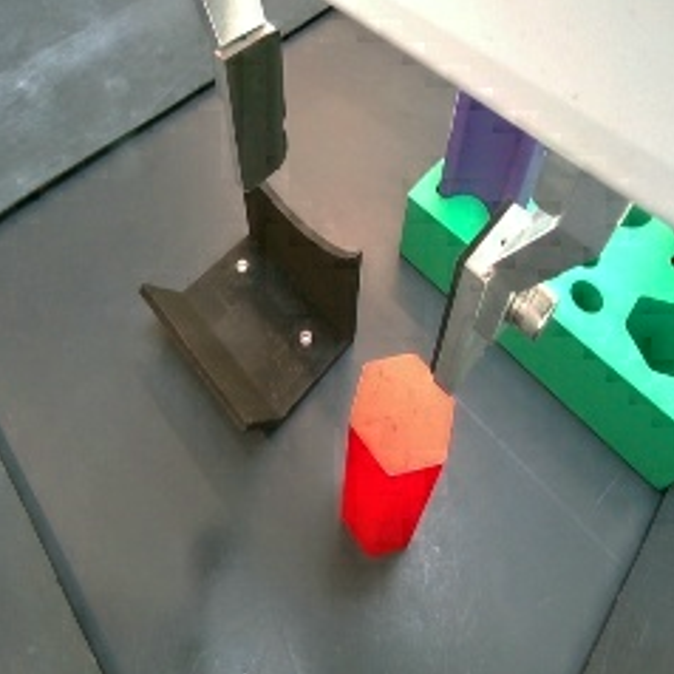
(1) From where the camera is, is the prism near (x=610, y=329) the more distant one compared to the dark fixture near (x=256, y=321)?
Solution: No
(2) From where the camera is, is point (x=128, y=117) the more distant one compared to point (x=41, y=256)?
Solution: Yes
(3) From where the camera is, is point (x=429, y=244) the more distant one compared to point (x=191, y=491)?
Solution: Yes
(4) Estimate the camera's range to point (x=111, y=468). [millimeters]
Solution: 295 mm
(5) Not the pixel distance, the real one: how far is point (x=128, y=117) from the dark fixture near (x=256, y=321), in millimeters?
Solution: 239 mm
